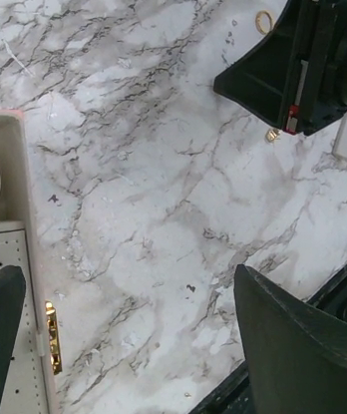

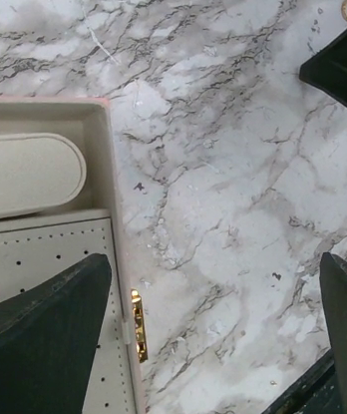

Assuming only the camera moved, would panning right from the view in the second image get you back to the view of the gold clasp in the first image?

yes

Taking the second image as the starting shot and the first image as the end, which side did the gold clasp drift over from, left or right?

right

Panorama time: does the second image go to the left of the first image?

yes

